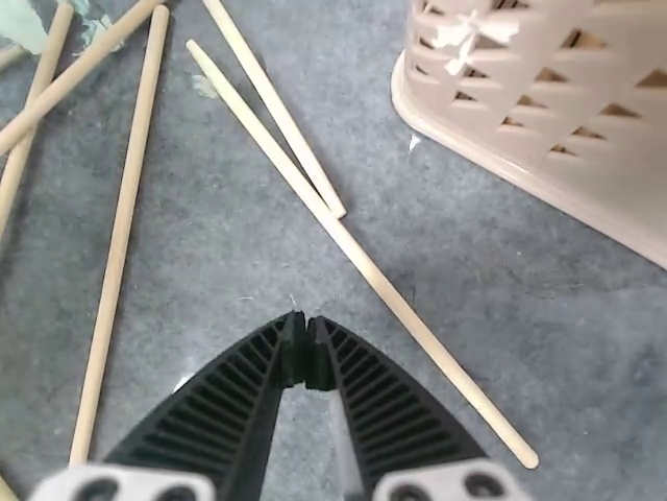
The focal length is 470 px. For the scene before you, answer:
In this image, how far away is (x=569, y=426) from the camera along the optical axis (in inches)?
6.37

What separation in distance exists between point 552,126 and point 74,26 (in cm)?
18.4

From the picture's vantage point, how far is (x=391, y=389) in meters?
0.10

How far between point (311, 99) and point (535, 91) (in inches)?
3.52

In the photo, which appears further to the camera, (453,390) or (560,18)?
(453,390)

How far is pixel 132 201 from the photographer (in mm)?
179

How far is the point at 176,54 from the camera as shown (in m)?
0.18

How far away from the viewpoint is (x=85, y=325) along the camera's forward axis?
17.8 cm

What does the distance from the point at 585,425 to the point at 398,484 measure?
0.12m

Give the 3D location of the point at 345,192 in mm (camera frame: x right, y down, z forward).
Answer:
(1, -22, 174)

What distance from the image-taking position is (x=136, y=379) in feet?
0.57

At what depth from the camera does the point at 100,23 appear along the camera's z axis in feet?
0.61

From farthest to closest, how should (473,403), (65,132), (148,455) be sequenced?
(65,132), (473,403), (148,455)

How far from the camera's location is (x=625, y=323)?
0.16 m

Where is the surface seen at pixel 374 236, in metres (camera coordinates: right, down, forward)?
(0.011, -0.005, 0.172)

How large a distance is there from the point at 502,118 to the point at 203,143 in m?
0.11

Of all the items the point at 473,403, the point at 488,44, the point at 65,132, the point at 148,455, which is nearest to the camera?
the point at 148,455

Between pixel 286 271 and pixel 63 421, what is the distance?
101 millimetres

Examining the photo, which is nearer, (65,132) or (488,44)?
(488,44)

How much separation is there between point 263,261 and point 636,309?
132 mm

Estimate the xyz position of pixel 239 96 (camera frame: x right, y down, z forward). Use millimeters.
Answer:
(-40, -58, 179)

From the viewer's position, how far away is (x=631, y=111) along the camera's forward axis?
9.9cm

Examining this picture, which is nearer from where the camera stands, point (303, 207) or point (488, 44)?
point (488, 44)
